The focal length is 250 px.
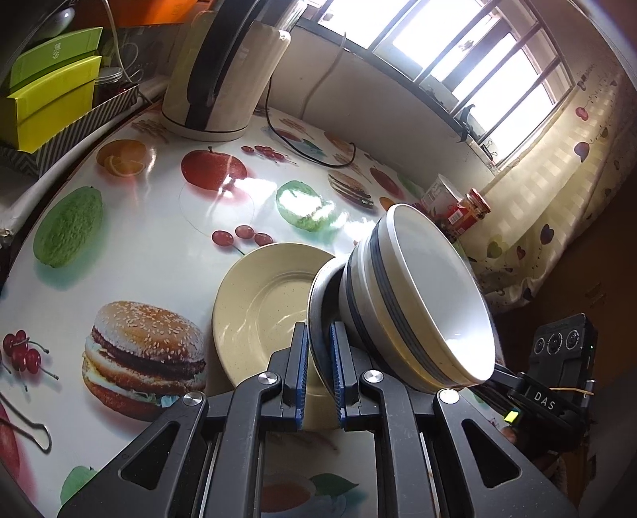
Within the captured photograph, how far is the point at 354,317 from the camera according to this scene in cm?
10.9

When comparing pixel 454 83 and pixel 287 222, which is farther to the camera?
pixel 454 83

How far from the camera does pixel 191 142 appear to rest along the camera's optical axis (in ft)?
0.850

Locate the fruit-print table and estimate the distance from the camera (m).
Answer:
(160, 246), 0.174 m

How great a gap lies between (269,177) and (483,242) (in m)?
0.625

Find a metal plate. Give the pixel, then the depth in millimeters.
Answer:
(318,303), 129 millimeters

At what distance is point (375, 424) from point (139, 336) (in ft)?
0.512

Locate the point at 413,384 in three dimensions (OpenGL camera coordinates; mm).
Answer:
(43, -52, -95)

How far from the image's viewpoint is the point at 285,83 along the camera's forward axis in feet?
1.388

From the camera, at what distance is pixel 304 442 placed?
0.494 ft

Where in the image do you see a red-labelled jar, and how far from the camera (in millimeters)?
[469, 212], 432 millimeters

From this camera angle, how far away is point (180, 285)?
16.9cm

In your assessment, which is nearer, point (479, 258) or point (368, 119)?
point (368, 119)

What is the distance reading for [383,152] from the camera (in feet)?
1.892

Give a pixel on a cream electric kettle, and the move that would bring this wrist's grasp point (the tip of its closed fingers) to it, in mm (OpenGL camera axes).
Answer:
(222, 79), offset (-111, 256, -79)

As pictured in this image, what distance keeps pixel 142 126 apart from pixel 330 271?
324 mm

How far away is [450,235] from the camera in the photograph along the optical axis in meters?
0.482

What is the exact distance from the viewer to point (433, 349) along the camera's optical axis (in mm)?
83

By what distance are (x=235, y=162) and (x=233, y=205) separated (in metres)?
0.081

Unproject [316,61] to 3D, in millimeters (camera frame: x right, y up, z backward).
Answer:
(-1, 441, -386)

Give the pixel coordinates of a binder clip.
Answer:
[28,430]

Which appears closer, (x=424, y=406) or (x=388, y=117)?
(x=424, y=406)
